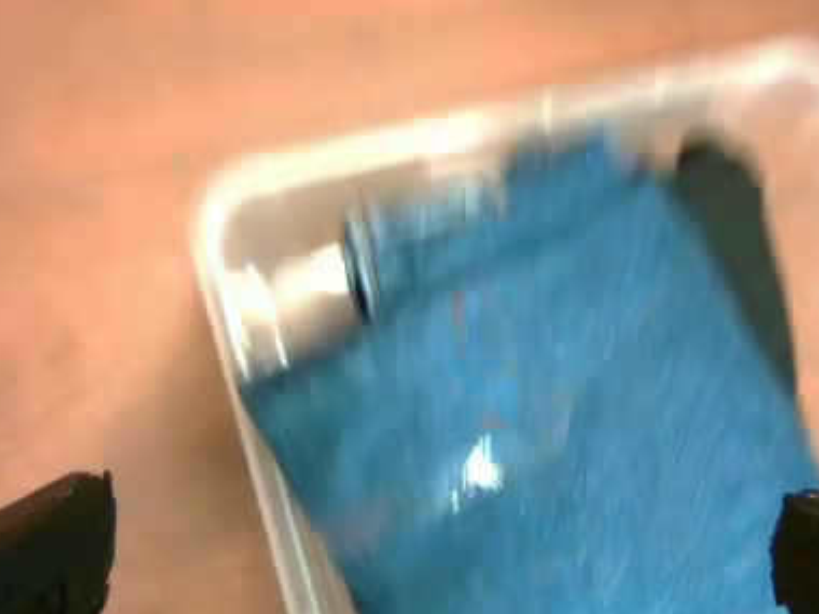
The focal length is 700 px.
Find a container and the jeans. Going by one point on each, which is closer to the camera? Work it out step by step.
Container: pixel (772, 93), depth ~ 32.1 cm
Jeans: pixel (542, 451), depth ~ 23.4 cm
Depths: 23.4 < 32.1
Closer to the camera: jeans
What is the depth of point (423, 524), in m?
0.228
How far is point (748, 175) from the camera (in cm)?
30.8
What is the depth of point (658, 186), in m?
0.269
